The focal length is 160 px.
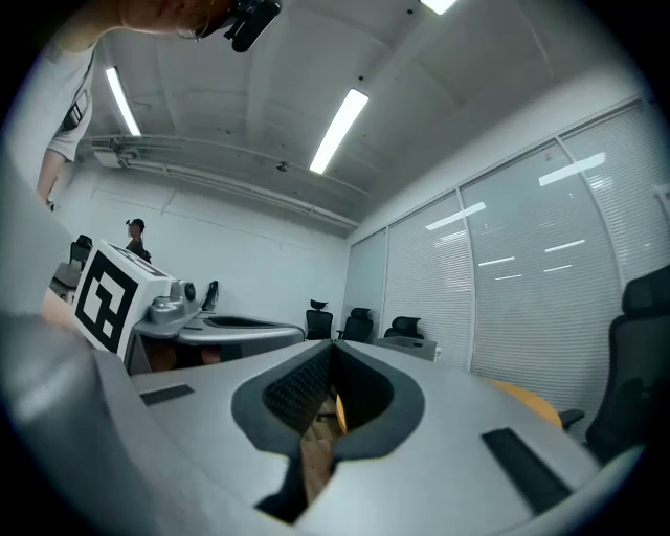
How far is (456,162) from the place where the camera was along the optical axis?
126.2cm

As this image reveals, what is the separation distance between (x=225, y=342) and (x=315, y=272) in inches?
112.06

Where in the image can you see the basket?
(416, 347)

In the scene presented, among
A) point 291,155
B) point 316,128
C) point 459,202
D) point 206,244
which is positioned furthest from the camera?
point 291,155

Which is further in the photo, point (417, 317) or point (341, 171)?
point (341, 171)

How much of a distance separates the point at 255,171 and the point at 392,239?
2924 mm

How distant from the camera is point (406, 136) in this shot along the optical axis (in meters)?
1.892

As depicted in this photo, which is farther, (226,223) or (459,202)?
(226,223)

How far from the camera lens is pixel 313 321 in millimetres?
2542

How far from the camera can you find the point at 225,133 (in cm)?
201.1

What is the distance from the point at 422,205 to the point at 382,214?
0.780 meters

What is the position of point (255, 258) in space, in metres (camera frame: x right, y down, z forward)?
(-1.400, -0.109, 2.574)

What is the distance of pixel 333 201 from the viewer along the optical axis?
3161 millimetres

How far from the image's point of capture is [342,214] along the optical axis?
320.0cm

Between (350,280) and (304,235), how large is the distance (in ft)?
4.075

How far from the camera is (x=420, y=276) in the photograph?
1522 millimetres

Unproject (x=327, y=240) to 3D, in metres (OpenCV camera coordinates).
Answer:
(-0.189, -0.489, 3.172)

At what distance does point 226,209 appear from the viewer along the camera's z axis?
251.5 cm
